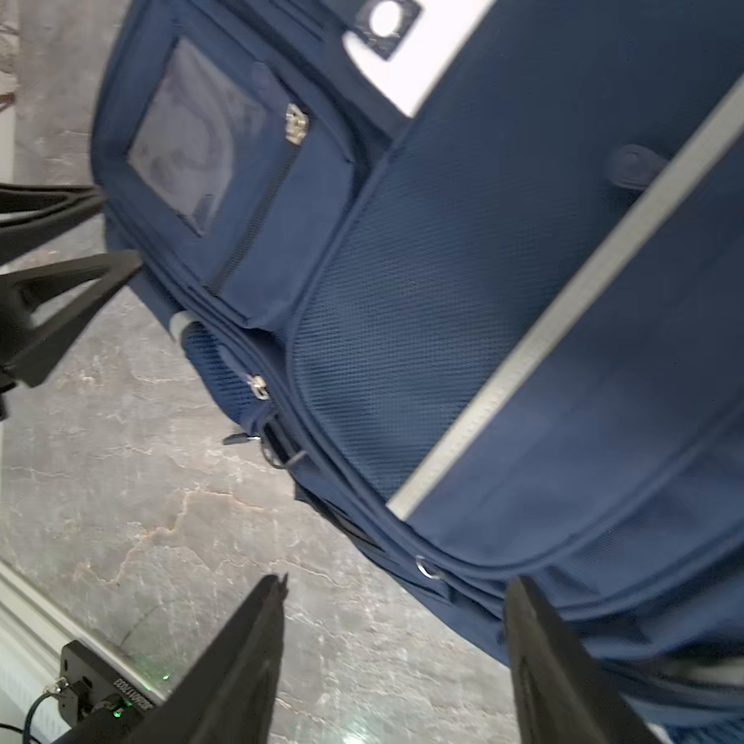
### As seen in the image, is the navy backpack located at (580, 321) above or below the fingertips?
above

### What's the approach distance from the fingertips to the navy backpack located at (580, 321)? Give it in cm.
7.5cm

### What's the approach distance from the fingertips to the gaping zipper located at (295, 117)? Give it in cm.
16.5cm

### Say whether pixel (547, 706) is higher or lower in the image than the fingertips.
lower

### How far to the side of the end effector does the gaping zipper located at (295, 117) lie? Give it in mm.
left by 44mm

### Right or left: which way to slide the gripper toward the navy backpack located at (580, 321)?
right

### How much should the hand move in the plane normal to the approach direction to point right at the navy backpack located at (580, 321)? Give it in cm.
right by 6.8cm / up by 3.5cm

